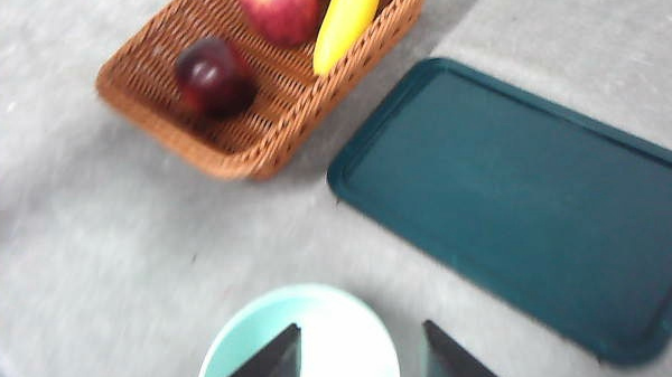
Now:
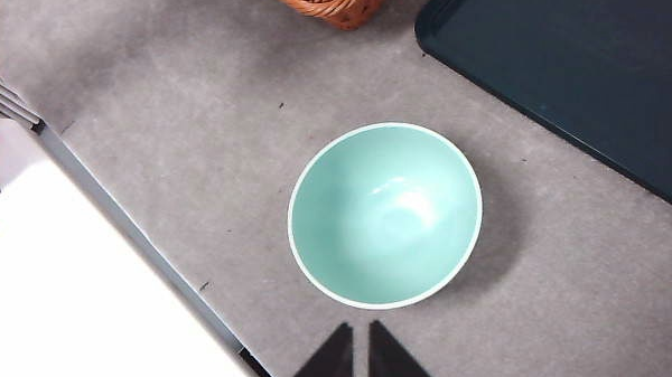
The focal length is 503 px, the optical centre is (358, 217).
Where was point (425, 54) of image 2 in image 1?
[338, 201]
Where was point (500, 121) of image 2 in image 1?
[414, 269]
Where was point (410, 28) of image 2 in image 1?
[323, 177]
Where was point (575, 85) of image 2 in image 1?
[481, 233]
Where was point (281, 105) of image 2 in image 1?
[194, 258]
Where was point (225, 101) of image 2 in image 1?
[135, 255]
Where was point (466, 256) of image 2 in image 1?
out of view
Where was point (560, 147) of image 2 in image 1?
[474, 295]
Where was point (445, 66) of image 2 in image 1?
[358, 214]
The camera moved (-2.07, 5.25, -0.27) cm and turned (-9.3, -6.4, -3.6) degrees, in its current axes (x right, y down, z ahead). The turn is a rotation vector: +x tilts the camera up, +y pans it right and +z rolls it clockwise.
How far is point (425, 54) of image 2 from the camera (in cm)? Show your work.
Match in image 1: (338, 201)
Lens distortion: small
With the camera's turn undone = (338, 201) rotated by (9.3, 6.4, 3.6) degrees = (398, 119)
Shift in y = 119 − 54 = 65 px
Pixels from centre = 119 − 217 = -98 px
Depth = (focal length × move down − pixels from centre × move ahead) ÷ shift = (503 × 5.25 − (-98) × (-0.27)) ÷ 65 = (2640.75 − 26.46) ÷ 65 = 2614.29 ÷ 65 = 40.2 cm
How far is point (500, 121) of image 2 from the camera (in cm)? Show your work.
Match in image 1: (414, 269)
Lens distortion: small
With the camera's turn undone = (414, 269) rotated by (9.3, 6.4, 3.6) degrees = (471, 193)
Shift in y = 193 − 121 = 72 px
Pixels from centre = 193 − 217 = -24 px
Depth = (focal length × move down − pixels from centre × move ahead) ÷ shift = (503 × 5.25 − (-24) × (-0.27)) ÷ 72 = (2640.75 − 6.48) ÷ 72 = 2634.27 ÷ 72 = 36.6 cm
